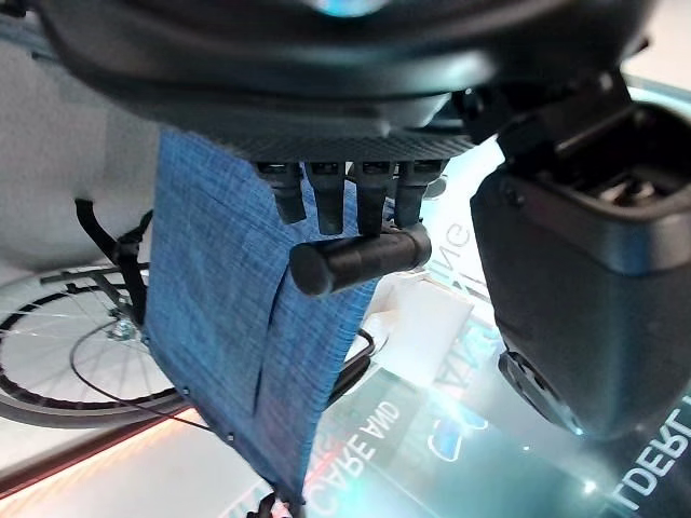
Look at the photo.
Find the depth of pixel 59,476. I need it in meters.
0.990 m
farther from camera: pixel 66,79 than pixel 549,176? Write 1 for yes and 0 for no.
1
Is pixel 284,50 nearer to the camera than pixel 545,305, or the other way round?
pixel 284,50
